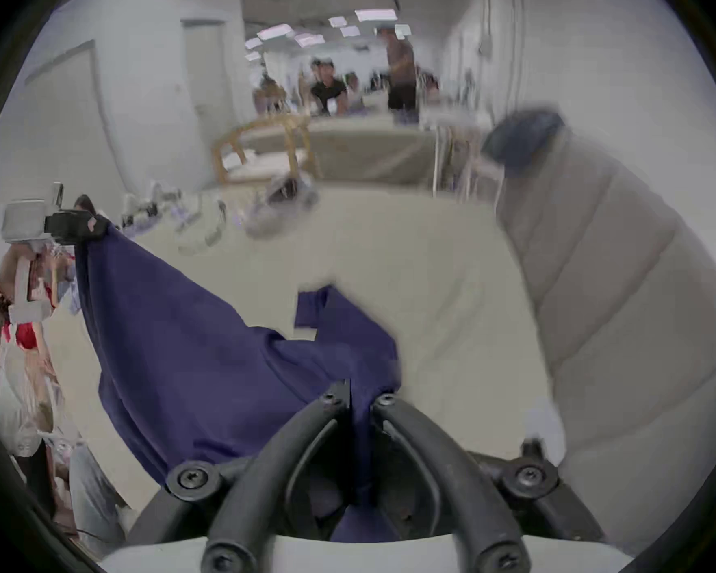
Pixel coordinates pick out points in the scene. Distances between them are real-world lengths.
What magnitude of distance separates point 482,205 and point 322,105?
280.8cm

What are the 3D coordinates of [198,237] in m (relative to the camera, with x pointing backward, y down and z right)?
(-0.697, -0.172, -0.577)

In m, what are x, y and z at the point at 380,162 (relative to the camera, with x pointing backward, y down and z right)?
(-1.707, -1.012, 0.178)

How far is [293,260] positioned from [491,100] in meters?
3.430

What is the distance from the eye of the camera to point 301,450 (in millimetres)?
60

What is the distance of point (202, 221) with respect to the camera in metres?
0.782

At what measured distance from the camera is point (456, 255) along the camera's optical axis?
59.1cm

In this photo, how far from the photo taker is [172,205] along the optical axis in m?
0.955

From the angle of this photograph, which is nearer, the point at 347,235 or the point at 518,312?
the point at 518,312

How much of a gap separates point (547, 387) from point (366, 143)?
187.9 centimetres

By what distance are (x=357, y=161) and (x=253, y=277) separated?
1575mm

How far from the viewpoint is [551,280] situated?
0.364m

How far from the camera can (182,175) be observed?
2.024 m

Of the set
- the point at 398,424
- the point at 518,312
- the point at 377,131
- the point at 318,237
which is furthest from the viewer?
the point at 377,131

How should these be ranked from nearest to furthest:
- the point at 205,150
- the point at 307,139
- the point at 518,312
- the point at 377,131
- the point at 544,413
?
the point at 544,413
the point at 518,312
the point at 307,139
the point at 377,131
the point at 205,150

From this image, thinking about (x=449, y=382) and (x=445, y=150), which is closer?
(x=449, y=382)

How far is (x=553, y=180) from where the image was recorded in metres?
0.338

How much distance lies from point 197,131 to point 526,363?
3550 millimetres

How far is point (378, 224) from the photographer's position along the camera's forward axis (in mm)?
694

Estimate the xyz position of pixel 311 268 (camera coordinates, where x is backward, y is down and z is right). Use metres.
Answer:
(-0.567, -0.045, -0.116)

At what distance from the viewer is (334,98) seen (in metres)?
2.447

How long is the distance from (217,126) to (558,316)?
388.5 centimetres
